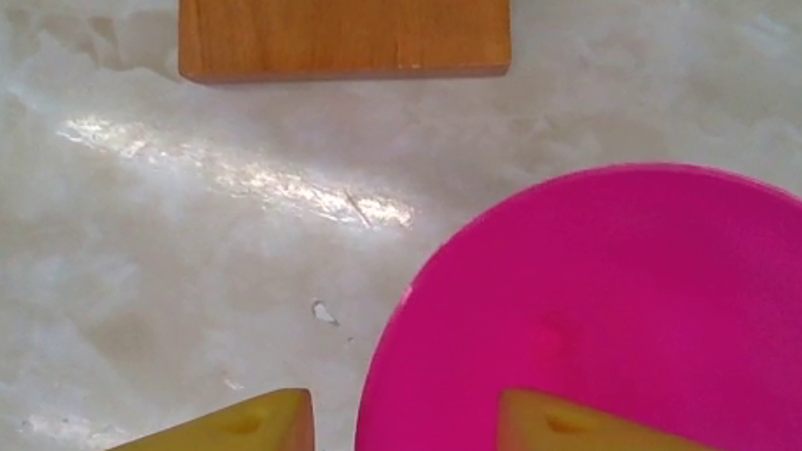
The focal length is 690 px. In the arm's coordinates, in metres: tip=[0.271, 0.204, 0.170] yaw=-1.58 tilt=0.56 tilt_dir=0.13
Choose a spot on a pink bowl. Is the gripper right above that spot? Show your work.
Pink bowl: at (689, 303)
Going straight down, the gripper lands at: (409, 409)
Offset right in the picture ≈ 0.043 m
Offset up in the picture ≈ 0.013 m
Picture right, in the arm's axes = (cos(yaw), sin(yaw)) = (cos(-1.58), sin(-1.58)) = (-0.009, -1.000)
Picture up, in the arm's axes = (-sin(yaw), cos(yaw)) = (1.000, -0.009)
Move = offset right · picture right + offset up · picture up = 0.043 · (-0.009, -1.000) + 0.013 · (1.000, -0.009) = (0.013, -0.043) m
Goal = tip + move = (0.271, 0.204) + (0.013, -0.043) = (0.284, 0.161) m
Length of the move = √(0.013² + (-0.043)²) = 0.045 m
Lined up (within 0.02 m)? 0.045 ≥ 0.02, so no
